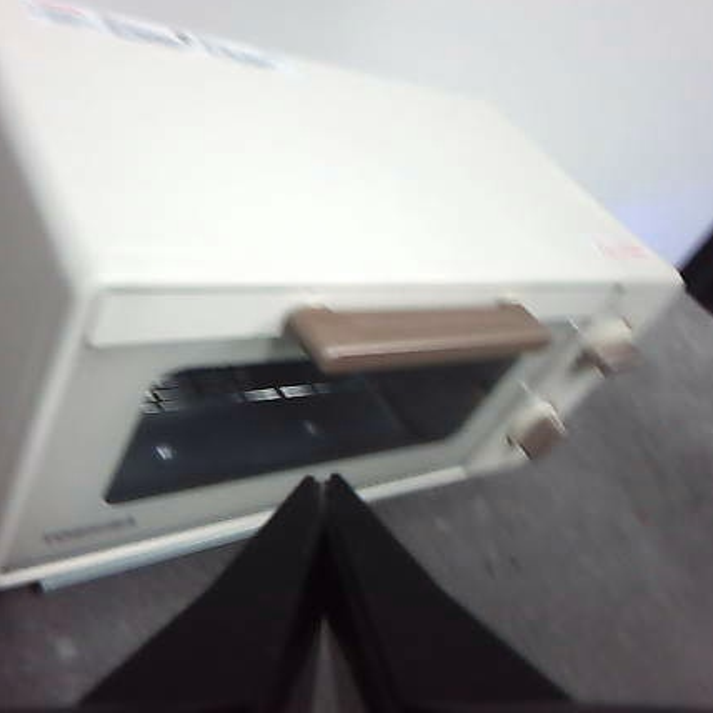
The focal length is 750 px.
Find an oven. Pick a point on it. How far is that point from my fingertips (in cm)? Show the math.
Where the fingertips would meet: pixel (330, 496), depth ≈ 12.3 cm
Oven: pixel (245, 247), depth ≈ 27.1 cm
Forward = object depth - fingertip depth = 27.1 - 12.3 = 14.8 cm
Right of the fingertips ≈ -2.9 cm
Down from the fingertips ≈ -5.4 cm
Distance = √(forward² + right² + down²) = √(14.8² + (-2.9)² + (-5.4)²) = 16.0 cm
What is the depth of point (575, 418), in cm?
68.7
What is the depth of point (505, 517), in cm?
54.3
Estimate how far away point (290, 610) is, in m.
0.088
